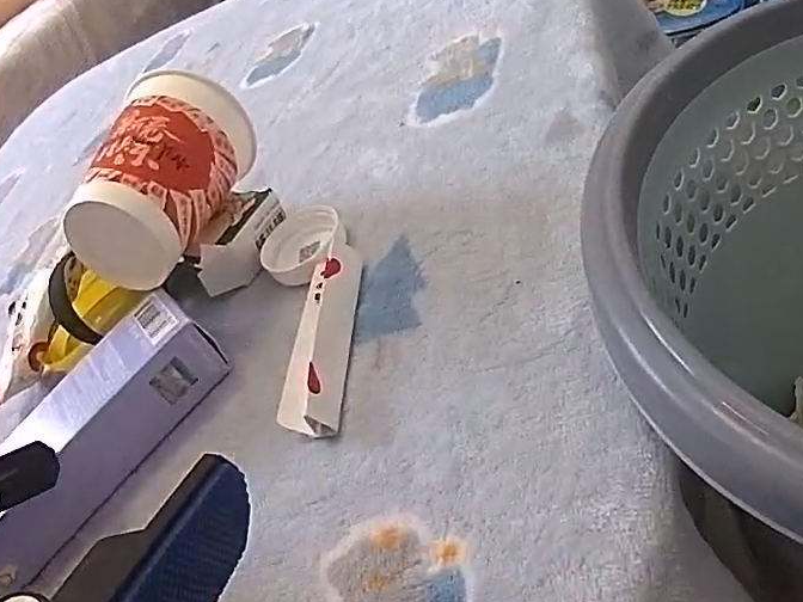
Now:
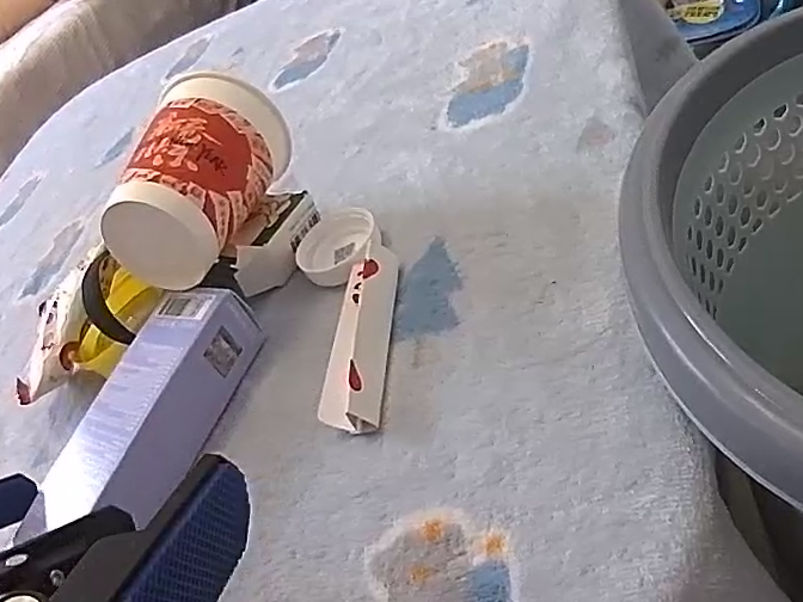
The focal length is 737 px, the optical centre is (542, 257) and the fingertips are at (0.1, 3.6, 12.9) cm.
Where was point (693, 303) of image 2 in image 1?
[654, 306]
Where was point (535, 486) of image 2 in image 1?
[494, 493]
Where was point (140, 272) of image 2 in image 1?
[107, 273]
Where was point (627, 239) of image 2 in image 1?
[589, 237]
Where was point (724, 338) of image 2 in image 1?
[684, 342]
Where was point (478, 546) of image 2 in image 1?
[434, 554]
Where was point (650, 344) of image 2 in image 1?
[611, 348]
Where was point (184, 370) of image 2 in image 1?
[146, 372]
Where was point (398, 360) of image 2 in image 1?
[359, 361]
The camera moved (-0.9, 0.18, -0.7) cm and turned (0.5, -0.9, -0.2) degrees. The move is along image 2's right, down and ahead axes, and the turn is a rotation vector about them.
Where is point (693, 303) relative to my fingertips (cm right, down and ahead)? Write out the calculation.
Match in image 1: (654, 306)
Lens distortion: too large to triangulate
Depth ≈ 19.6 cm
Right of the camera = (x − centre x) × depth ÷ focal length = (693 − 542) × 19.6 ÷ 737 = 4.0 cm
Down from the camera = (y − centre y) × depth ÷ focal length = (303 − 257) × 19.6 ÷ 737 = 1.2 cm
Offset = (right, down, depth) − fingertips = (4.0, 1.2, 19.6) − (0.1, 3.6, 12.9) = (3.9, -2.4, 6.7) cm
Would closing now pinch that exact spot? no
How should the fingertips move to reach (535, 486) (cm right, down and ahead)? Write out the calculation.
Match in image 1: (494, 493)
Lens distortion: too large to triangulate
Depth ≈ 21.0 cm
Right of the camera ≈ -0.2 cm
Down from the camera ≈ 6.8 cm
Offset = (right, down, depth) − fingertips = (-0.2, 6.8, 21.0) − (0.1, 3.6, 12.9) = (-0.3, 3.2, 8.1) cm
Would closing now pinch that exact spot? no
